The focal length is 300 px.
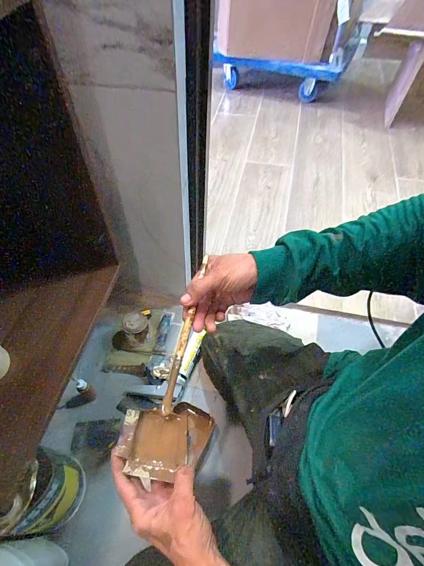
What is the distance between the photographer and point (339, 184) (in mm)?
1337

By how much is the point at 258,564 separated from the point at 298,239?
0.436 metres

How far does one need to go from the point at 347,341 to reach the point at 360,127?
131.4 cm

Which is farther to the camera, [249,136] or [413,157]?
[249,136]

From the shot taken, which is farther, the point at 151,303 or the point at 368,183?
the point at 368,183

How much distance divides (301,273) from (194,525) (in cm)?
32.2

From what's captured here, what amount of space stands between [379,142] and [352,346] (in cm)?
117.4

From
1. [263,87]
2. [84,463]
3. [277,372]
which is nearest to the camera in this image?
[277,372]

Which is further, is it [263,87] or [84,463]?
[263,87]

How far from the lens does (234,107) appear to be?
192.7 centimetres

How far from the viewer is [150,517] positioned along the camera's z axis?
0.272 metres

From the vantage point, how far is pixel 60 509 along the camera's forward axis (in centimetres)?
55.3

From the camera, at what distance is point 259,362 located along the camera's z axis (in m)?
0.579

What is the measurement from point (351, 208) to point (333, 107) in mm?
843

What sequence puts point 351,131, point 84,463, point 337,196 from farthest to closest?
1. point 351,131
2. point 337,196
3. point 84,463

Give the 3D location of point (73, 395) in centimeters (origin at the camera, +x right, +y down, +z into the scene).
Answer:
(-38.0, 31.4, 73.3)

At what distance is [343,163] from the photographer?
1.428 m

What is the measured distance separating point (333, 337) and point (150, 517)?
783 millimetres

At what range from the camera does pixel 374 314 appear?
0.936 m

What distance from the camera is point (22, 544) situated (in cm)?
46.2

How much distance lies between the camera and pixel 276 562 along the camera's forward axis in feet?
1.125

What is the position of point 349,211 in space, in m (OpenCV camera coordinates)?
(0.549, -0.258, 1.362)

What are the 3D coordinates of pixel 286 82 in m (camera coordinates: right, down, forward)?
(0.394, -1.062, 1.968)
